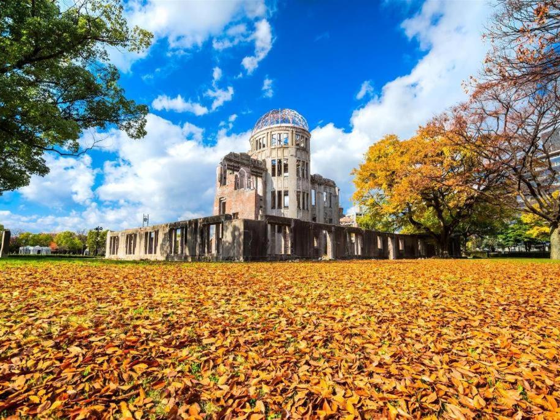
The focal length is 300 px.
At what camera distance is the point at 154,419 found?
224 centimetres

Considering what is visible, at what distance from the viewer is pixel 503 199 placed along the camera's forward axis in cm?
2032

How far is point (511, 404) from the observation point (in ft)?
8.11

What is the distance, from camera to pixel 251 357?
10.6 feet

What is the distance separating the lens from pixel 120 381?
270 cm

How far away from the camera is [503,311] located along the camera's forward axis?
5.13 meters

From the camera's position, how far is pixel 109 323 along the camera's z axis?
4070mm

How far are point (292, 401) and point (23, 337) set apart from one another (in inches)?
132

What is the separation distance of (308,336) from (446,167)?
24.1m

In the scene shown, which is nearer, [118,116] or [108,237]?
[118,116]

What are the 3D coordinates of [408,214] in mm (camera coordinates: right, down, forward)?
(11862, 456, 27430)

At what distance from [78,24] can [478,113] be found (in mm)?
22064

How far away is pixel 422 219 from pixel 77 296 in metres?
30.7

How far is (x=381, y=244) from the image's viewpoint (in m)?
26.6

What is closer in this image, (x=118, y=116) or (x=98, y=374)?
(x=98, y=374)

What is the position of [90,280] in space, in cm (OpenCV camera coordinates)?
(-481, 178, 750)

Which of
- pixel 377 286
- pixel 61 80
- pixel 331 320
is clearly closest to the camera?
pixel 331 320

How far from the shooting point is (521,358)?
10.9 feet

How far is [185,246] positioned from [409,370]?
1783 centimetres

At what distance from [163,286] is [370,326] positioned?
15.5 feet

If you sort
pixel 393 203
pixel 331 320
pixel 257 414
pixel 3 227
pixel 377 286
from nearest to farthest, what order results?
1. pixel 257 414
2. pixel 331 320
3. pixel 377 286
4. pixel 393 203
5. pixel 3 227

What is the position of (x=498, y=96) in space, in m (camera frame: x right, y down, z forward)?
(11.12, -5.75, 15.12)
